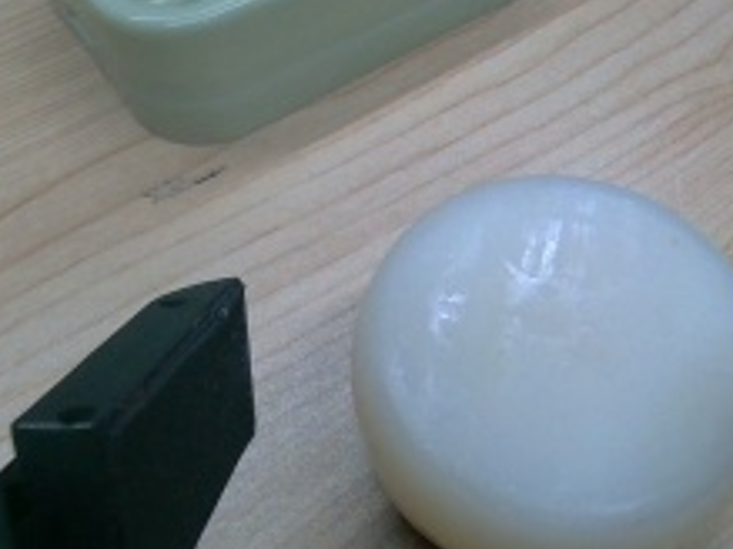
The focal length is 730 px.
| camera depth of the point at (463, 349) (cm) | 10.7 |
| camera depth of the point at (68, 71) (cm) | 19.4 |
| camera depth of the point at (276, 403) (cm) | 14.3 |
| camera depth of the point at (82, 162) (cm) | 17.8 |
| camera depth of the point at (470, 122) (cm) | 17.8 |
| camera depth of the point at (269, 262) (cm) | 16.0 |
